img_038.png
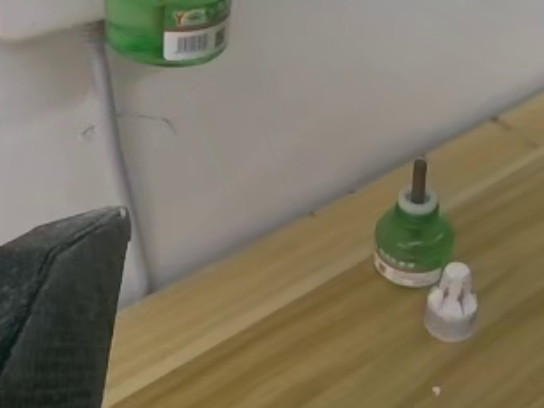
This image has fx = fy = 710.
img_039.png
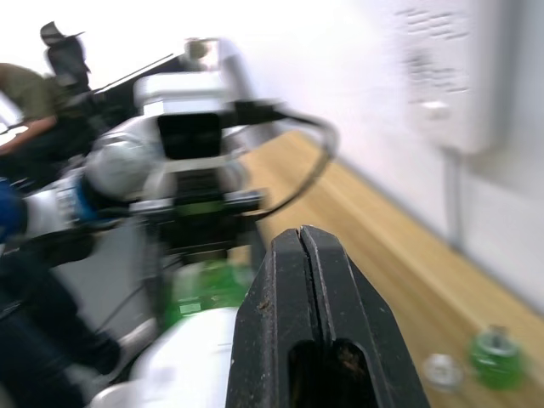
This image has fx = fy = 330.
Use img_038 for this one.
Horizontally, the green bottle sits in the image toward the left.
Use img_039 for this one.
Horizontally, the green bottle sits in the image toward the right.
